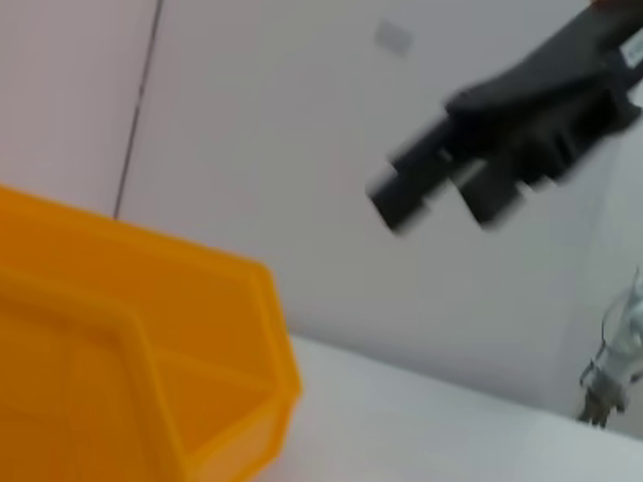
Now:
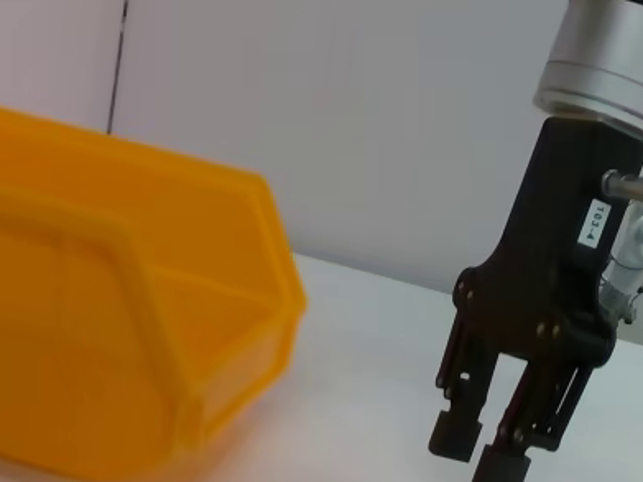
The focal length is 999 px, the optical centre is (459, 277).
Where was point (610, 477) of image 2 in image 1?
out of view
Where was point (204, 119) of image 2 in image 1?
[211, 202]
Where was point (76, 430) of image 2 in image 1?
out of view
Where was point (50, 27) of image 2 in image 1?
[68, 111]
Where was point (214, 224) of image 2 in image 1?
[217, 310]
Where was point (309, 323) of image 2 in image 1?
[304, 406]
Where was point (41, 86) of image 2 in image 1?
[56, 166]
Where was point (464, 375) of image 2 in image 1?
moved
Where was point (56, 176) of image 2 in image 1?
[68, 258]
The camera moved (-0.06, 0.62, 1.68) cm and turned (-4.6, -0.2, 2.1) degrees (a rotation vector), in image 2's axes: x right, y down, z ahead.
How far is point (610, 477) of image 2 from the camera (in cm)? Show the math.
Match in image 1: out of view, so can't triangulate
Depth ≈ 54.3 cm
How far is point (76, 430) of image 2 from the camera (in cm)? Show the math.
Match in image 1: out of view, so can't triangulate
Depth ≈ 41.0 cm
